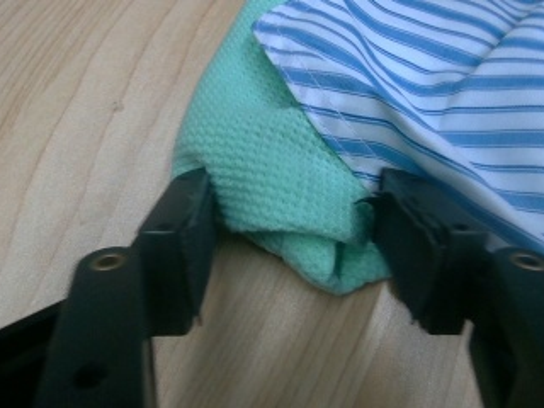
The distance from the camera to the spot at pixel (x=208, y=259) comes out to 8.2 centimeters.
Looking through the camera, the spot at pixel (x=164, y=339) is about 9.7 centimeters away.
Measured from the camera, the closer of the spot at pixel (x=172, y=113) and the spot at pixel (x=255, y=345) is the spot at pixel (x=255, y=345).
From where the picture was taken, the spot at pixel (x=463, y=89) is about 10.4 centimeters away.
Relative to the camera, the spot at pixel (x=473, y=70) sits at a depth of 10.9 centimeters.
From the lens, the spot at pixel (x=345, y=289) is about 9.9 centimeters away.
